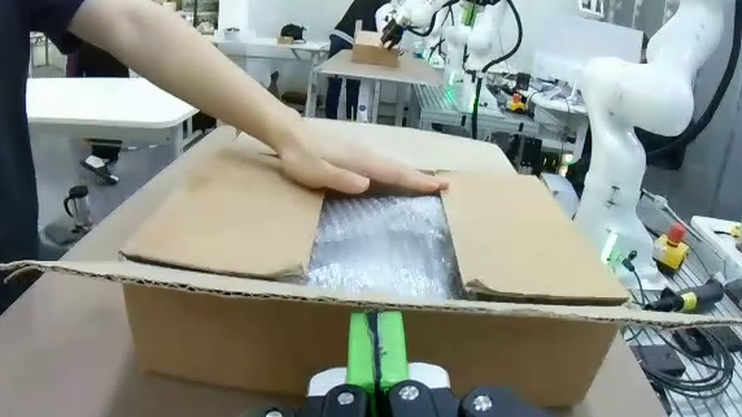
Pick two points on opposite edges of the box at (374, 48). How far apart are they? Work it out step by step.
Actual size ≈ 24.3 cm
Opposite edges: (354, 46), (398, 51)
Size in the image = sqrt((398 - 354)^2 + (51 - 46)^2) = 44 px
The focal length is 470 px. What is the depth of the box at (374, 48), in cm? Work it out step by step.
Distance = focal length * actual size / size in the image = 470 * 24.3 / 44 = 259.6 cm
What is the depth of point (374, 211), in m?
0.405
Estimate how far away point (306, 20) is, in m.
5.043
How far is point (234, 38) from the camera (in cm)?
319.0
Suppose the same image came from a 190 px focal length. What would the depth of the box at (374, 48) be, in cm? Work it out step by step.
Distance = focal length * actual size / size in the image = 190 * 24.3 / 44 = 104.9 cm
